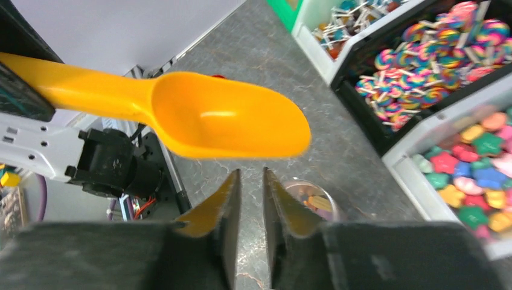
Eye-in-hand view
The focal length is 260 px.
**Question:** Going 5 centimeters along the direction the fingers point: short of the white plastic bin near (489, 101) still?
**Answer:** yes

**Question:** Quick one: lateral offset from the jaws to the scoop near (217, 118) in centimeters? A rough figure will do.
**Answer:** left by 2 centimeters

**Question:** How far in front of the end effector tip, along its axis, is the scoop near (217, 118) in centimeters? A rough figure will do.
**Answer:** 4 centimeters

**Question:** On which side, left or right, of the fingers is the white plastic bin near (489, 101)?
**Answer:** right

